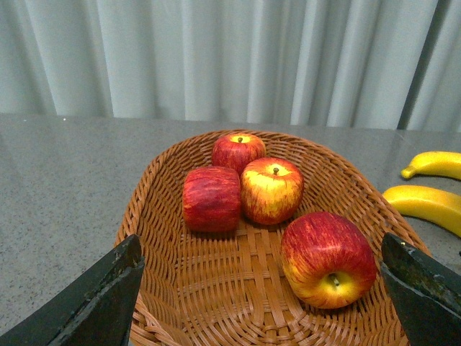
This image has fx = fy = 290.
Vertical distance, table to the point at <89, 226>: 0 in.
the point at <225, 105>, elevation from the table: 1 in.
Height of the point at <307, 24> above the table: 8 in.
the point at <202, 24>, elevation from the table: 8 in.
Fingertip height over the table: 6 in.
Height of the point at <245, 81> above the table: 3 in.
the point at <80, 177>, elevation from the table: 0 in.
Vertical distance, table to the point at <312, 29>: 8 in.
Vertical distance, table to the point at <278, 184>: 3 in.
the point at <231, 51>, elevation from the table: 6 in.
